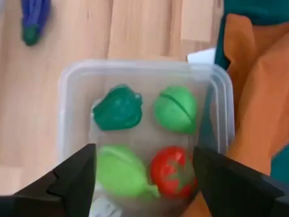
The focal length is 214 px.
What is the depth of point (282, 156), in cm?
27.2
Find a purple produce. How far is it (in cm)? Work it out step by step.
Position in the image: (35, 17)
Opposite edges: (22, 22), (46, 22)
Apparent size = 46 - 22 = 24 px
True size ≈ 2.7 cm
Distance = focal length · true size / apparent size = 214 · 2.7 / 24 = 24.1 cm
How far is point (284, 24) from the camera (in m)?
0.266
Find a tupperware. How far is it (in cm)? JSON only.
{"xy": [72, 83], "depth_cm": 21.1}
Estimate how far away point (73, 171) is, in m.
0.074
